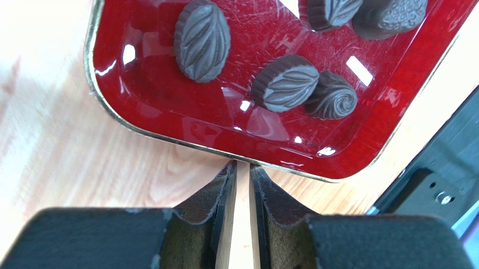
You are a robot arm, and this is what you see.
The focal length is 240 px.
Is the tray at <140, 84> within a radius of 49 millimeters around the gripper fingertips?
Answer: no
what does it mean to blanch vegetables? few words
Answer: Boil briefly, then cool in ice water
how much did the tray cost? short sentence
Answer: I can't tell the tray's price from a photo.
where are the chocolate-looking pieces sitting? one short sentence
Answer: They are in the tray.
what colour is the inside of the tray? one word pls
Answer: Red
